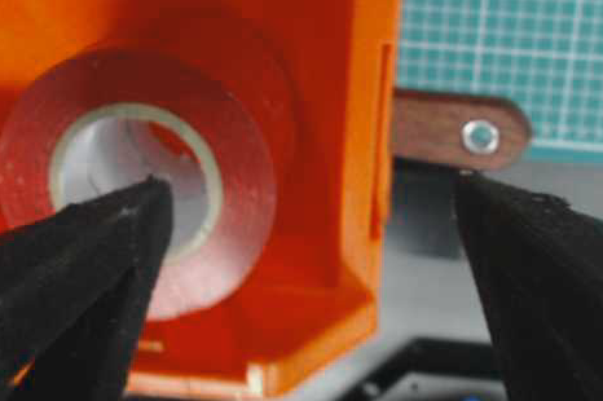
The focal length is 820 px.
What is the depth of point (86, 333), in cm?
13.4
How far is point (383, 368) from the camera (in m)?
0.508
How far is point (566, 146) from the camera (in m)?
0.467
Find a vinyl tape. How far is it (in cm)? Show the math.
Pixel: (79, 137)
Endpoints: (22, 93), (260, 252)
Span in pixels = √((260 - 22)² + (252 - 93)²) = 286 px
True span ≈ 6.2 cm
Depth = focal length · true span / span in pixels = 820 · 6.2 / 286 = 17.8 cm
